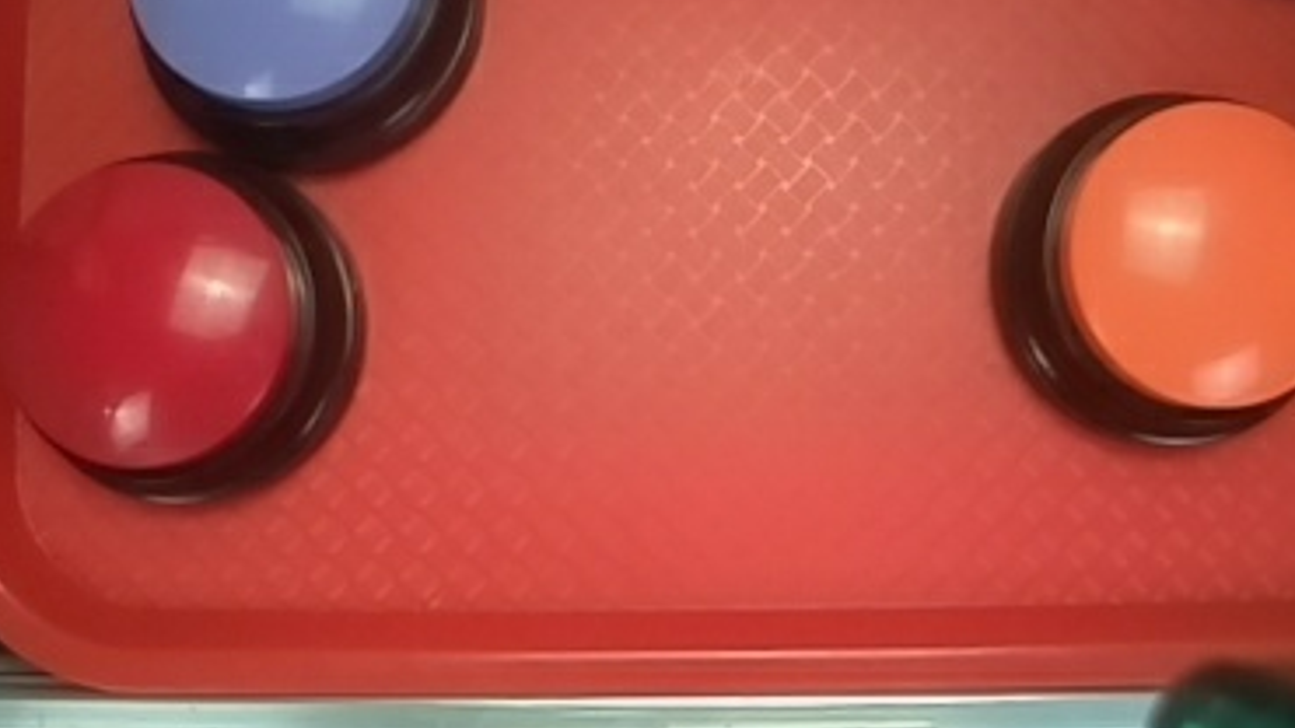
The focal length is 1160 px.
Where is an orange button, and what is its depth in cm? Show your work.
Location: (1209, 246)
Opposite edges: (1212, 103), (1212, 407)
Size in the image = 407 - 103 = 304 px
Real size ≈ 7.1 cm
Distance from the camera = focal length · real size / size in the image = 1160 · 7.1 / 304 = 27.1 cm
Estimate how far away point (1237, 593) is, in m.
0.292
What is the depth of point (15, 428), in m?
0.286
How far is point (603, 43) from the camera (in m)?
0.295
